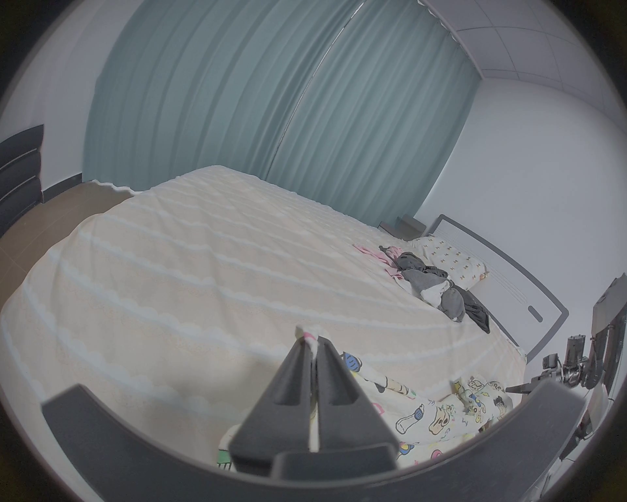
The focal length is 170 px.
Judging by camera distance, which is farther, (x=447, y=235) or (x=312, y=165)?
(x=447, y=235)

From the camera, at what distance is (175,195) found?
0.39 m

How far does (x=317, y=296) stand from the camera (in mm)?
316

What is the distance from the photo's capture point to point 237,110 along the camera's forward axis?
88.6cm

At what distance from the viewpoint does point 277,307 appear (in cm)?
24.9

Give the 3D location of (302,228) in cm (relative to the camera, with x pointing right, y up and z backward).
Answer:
(-3.3, 7.5, -55.9)

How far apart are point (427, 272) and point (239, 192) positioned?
0.81 meters

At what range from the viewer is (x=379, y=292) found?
0.44m

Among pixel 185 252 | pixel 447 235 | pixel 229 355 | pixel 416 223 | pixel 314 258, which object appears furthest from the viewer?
pixel 416 223

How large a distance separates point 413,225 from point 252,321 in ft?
6.34

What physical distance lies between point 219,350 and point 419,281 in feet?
1.99

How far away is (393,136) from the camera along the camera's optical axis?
1.26 metres

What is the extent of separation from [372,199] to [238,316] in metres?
1.62

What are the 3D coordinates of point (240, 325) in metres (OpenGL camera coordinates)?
(-0.090, -0.094, -0.194)

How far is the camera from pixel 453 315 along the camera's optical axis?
0.50 meters

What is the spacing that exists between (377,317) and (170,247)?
0.42 m

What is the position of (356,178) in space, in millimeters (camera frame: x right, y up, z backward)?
(385, 635, -1388)

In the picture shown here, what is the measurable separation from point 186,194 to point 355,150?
50.65 inches

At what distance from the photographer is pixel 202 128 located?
881 millimetres

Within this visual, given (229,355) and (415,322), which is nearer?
(229,355)

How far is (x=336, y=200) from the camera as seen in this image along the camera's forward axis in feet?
4.79

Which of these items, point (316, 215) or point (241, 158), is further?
point (241, 158)

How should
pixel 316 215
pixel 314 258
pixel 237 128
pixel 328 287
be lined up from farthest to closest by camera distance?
pixel 237 128 → pixel 316 215 → pixel 314 258 → pixel 328 287
